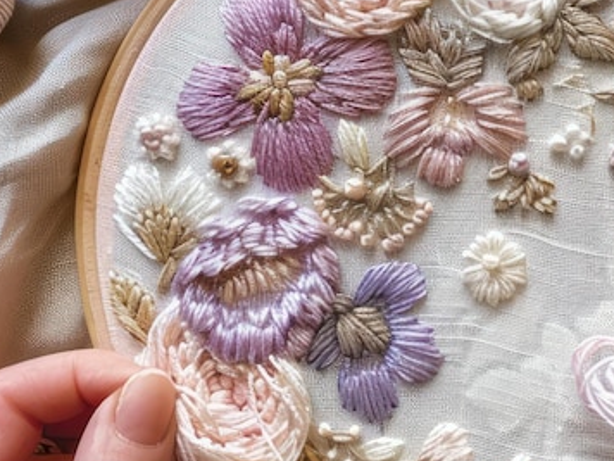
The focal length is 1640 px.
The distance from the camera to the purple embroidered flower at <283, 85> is 38.0 cm.
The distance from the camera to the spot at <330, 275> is 37.5 cm.
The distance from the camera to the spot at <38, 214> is 38.6 cm.
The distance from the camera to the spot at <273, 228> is 37.6 cm.
